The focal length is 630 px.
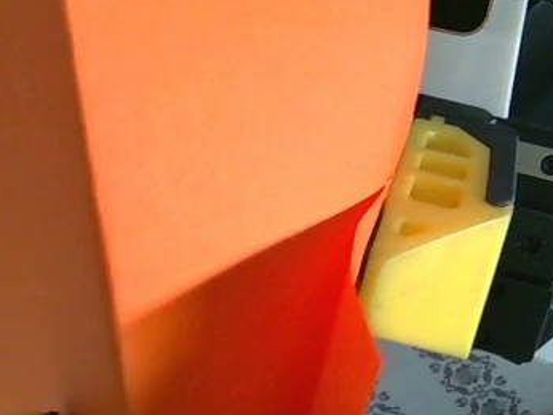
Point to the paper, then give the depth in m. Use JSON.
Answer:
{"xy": [186, 149], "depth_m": 0.075}

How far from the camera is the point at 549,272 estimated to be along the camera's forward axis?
7.00 inches

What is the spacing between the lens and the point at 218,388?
82 millimetres

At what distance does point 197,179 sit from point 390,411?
776 mm

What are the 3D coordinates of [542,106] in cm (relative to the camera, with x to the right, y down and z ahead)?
(10.5, -4.0, 24.2)

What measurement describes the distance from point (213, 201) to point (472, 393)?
0.769m

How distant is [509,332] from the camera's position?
180 mm

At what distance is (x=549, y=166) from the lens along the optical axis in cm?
18.0

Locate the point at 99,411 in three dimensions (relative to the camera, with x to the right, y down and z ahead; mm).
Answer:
(-23, 26, 82)

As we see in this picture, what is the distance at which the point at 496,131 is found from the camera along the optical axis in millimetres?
155

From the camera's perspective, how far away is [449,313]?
0.122 meters

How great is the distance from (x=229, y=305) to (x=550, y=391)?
0.783 meters

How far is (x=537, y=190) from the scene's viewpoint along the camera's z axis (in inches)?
7.17

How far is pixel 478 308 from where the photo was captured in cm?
12.5

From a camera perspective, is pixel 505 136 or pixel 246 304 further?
pixel 505 136

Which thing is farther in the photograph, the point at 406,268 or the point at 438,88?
the point at 438,88

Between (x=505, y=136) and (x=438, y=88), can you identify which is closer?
(x=505, y=136)
